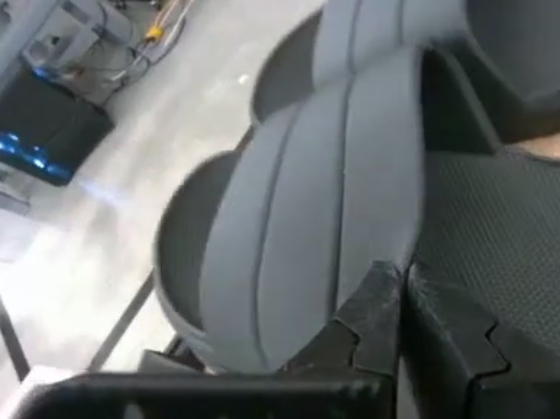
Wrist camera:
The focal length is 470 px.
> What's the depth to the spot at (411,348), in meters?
Maybe 0.083 meters.
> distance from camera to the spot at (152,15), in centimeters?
284.3 centimeters.
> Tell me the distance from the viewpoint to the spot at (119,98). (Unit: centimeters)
Roughly 273.1 centimeters.
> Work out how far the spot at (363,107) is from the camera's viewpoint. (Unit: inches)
Estimated at 5.0 inches.
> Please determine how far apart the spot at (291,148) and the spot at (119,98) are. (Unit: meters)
Approximately 2.795 meters.
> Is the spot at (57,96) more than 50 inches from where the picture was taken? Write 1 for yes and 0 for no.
1
